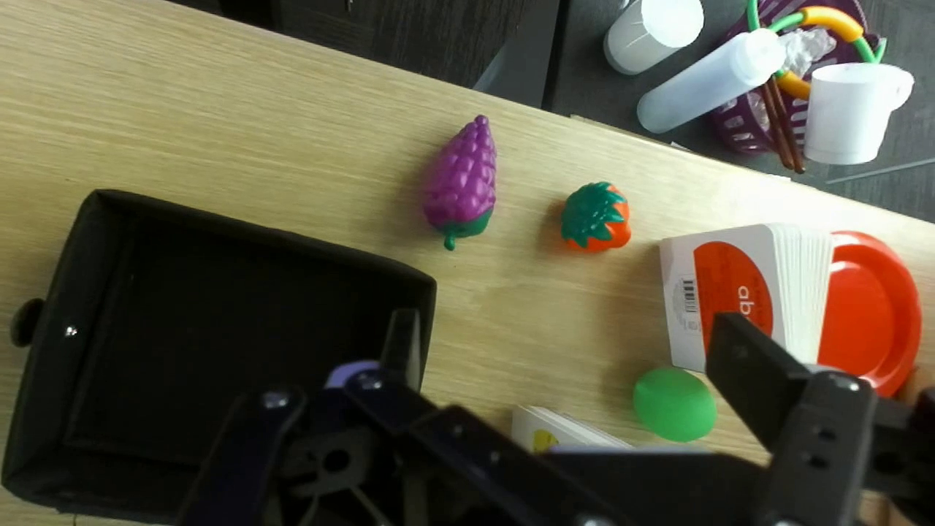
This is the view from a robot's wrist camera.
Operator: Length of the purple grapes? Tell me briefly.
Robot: Around 68 millimeters long.
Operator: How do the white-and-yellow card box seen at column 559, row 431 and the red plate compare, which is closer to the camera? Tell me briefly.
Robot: The white-and-yellow card box.
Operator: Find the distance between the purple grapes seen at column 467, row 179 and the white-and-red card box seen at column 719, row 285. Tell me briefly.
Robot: Best guess: 171 millimeters.
